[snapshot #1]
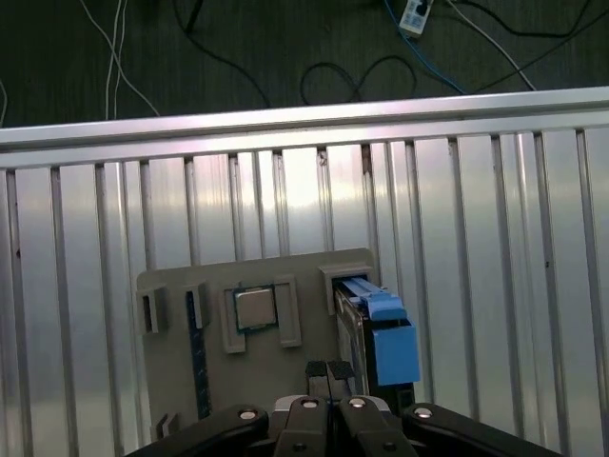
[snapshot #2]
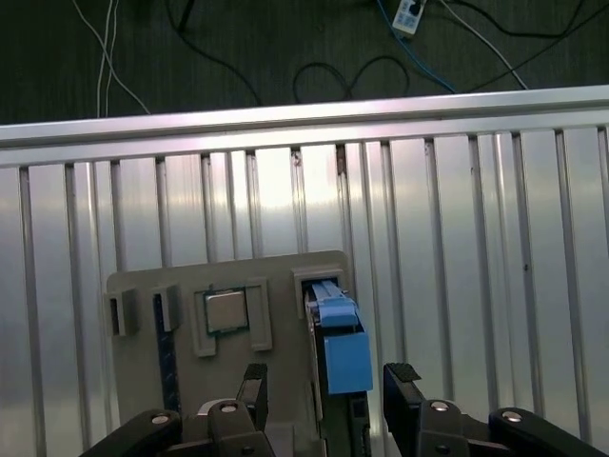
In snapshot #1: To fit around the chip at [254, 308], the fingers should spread 1.2 inches.
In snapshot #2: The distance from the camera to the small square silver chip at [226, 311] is 12.3 inches.
